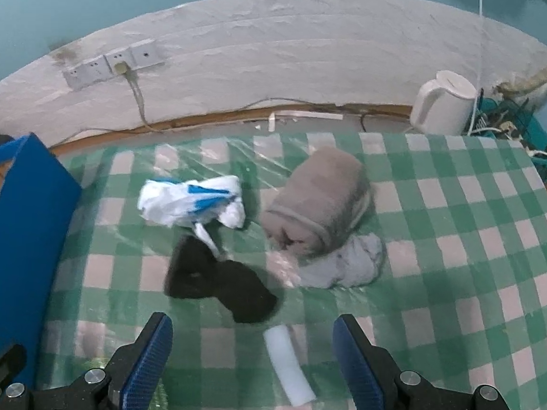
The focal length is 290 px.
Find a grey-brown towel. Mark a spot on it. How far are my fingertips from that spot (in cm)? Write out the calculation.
Where the fingertips would meet: pixel (253, 326), depth ~ 12.9 cm
Grey-brown towel: pixel (325, 197), depth ~ 22.7 cm
Ahead = object depth - fingertip depth = 22.7 - 12.9 = 9.8 cm
Right of the fingertips ~ 5.8 cm
Down from the fingertips ~ -7.4 cm
Total distance = sqrt(ahead**2 + right**2 + down**2) = sqrt(9.8**2 + 5.8**2 + (-7.4)**2) = 13.6 cm
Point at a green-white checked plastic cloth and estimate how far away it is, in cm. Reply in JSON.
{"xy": [476, 298], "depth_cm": 22.5}
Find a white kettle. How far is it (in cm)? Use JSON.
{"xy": [442, 109], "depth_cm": 57.3}
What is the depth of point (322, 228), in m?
0.224
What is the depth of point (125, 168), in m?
0.319
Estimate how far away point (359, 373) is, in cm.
8.5
